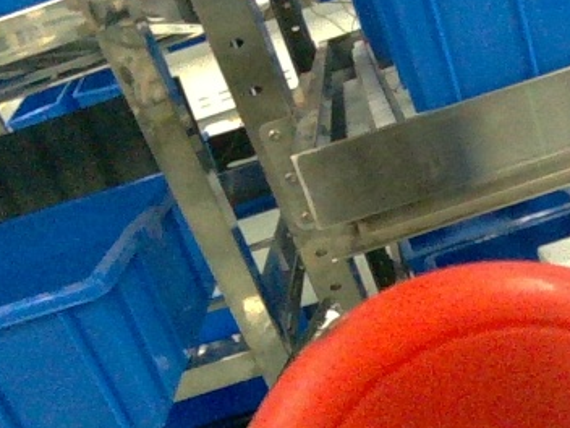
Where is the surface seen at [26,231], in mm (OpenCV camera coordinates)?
(-342, 21, 936)

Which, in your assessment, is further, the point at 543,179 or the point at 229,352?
the point at 229,352

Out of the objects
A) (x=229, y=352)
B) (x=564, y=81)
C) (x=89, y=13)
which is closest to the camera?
(x=564, y=81)

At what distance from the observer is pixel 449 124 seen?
50.1 centimetres

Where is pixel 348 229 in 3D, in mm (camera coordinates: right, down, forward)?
(58, 13, 586)

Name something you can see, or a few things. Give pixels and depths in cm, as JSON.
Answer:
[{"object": "red button", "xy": [548, 420], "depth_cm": 8.2}]

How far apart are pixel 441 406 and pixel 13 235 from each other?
36.94 inches

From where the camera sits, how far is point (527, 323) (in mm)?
84

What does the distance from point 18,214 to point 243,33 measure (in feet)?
1.646

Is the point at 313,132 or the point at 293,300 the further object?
the point at 293,300

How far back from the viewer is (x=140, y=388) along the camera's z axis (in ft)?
2.040

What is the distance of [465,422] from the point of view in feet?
0.273

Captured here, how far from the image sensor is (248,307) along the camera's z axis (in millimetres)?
699

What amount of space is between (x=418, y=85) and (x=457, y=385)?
1.497ft

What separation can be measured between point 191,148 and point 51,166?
0.371 meters

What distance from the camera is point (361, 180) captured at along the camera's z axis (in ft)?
1.720

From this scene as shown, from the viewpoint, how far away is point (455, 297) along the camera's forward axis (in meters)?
0.088

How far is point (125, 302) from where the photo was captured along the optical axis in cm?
61.5
